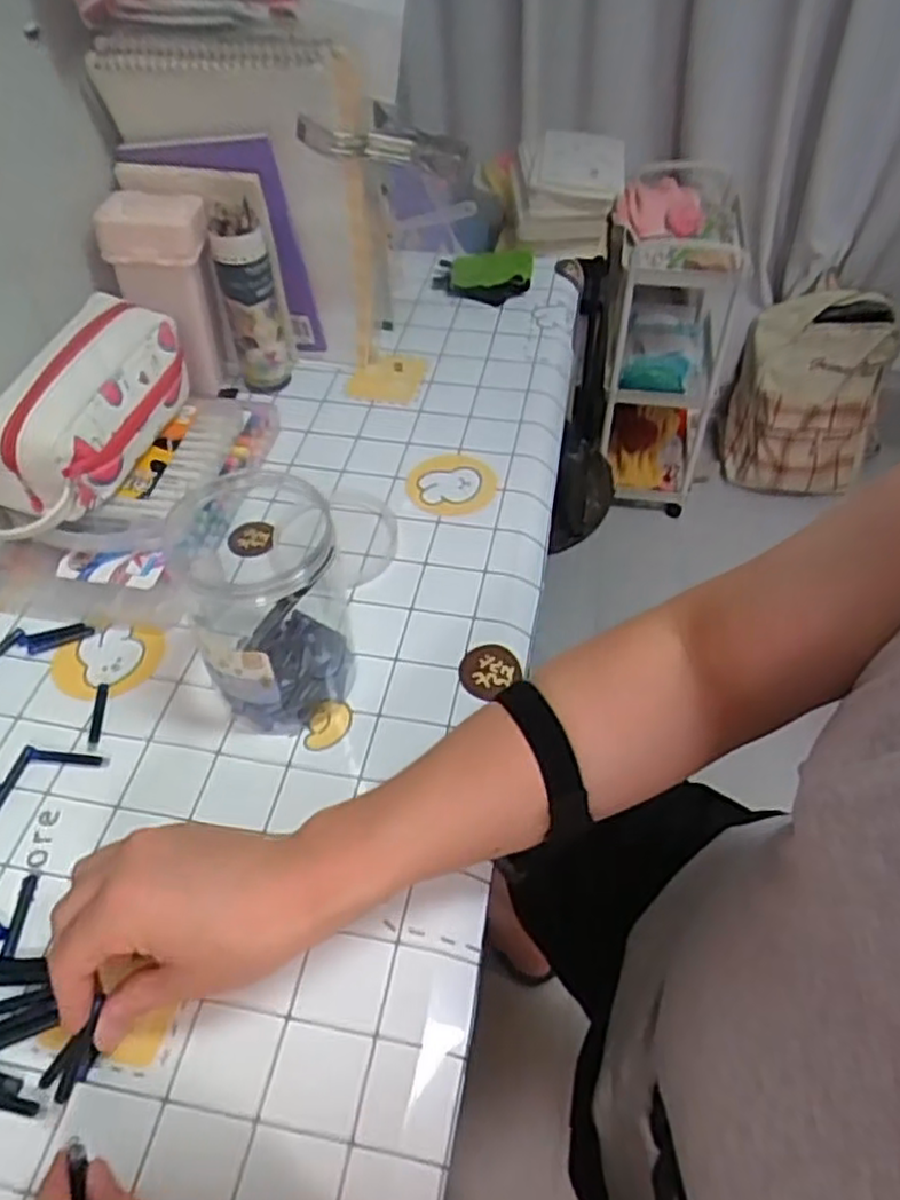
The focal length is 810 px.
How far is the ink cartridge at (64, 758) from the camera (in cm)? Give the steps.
Endpoints: (30, 755), (108, 762)
Physical span ≈ 5.2 cm
Span in the image = sqrt((108 - 30)^2 + (762 - 755)^2) = 78 px
Depth = focal length * physical span / span in the image = 810 * 5.2 / 78 = 54.0 cm
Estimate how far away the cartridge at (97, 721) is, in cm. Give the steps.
Endpoints: (104, 683), (91, 751)
Physical span ≈ 4.7 cm
Span in the image = sqrt((104 - 91)^2 + (751 - 683)^2) = 69 px
Depth = focal length * physical span / span in the image = 810 * 4.7 / 69 = 55.2 cm
